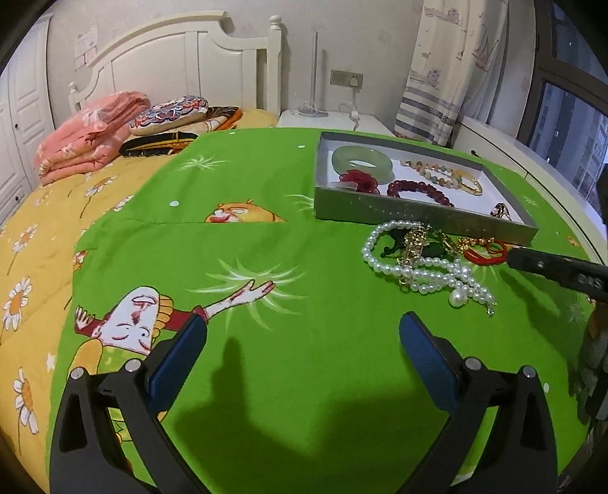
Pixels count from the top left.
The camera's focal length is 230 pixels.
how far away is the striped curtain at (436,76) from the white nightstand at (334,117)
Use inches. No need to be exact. 22 inches
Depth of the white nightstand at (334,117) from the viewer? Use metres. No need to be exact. 1.02 metres
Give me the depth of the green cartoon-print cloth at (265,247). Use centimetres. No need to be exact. 19 centimetres
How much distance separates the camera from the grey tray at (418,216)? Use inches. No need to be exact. 8 inches
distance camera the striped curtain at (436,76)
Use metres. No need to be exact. 0.69 metres
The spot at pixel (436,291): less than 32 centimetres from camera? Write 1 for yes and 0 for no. 1
